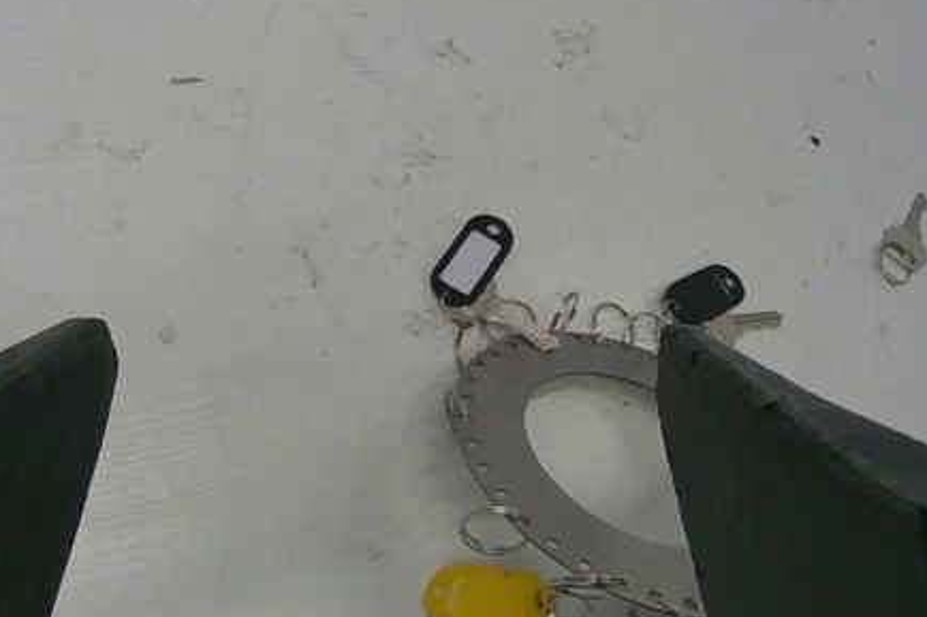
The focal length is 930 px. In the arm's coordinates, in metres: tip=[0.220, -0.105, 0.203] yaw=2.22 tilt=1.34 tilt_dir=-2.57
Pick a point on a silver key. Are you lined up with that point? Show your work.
Silver key: pixel (900, 250)
Where the gripper would land if it went straight down: (215, 516)
Gap right in the picture ≈ 0.334 m
Gap up in the picture ≈ 0.151 m
Picture right, in the arm's axes = (cos(yaw), sin(yaw)) = (cos(2.22), sin(2.22)) = (-0.605, 0.797)
Picture up, in the arm's axes = (-sin(yaw), cos(yaw)) = (-0.797, -0.605)
Move = gap right × picture right + gap up × picture up = 0.334 × (-0.605, 0.797) + 0.151 × (-0.797, -0.605) = (-0.322, 0.175) m
New position = tip + move = (0.220, -0.105) + (-0.322, 0.175) = (-0.102, 0.070) m
Length of the move = √((-0.322)² + 0.175²) = 0.366 m
Lined up (within 0.02 m)? 0.366 ≥ 0.02, so no
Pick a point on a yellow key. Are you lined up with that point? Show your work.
Yellow key: pixel (483, 596)
Where the gripper would land if it went straight down: (215, 516)
Gap right in the picture ≈ 0.092 m
Gap up in the picture ≈ -0.025 m
Picture right, in the arm's axes = (cos(yaw), sin(yaw)) = (cos(2.22), sin(2.22)) = (-0.605, 0.797)
Picture up, in the arm's axes = (-sin(yaw), cos(yaw)) = (-0.797, -0.605)
Move = gap right × picture right + gap up × picture up = 0.092 × (-0.605, 0.797) + (-0.025) × (-0.797, -0.605) = (-0.036, 0.088) m
New position = tip + move = (0.220, -0.105) + (-0.036, 0.088) = (0.184, -0.017) m
Length of the move = √((-0.036)² + 0.088²) = 0.095 m
Lined up (within 0.02 m)? 0.095 ≥ 0.02, so no
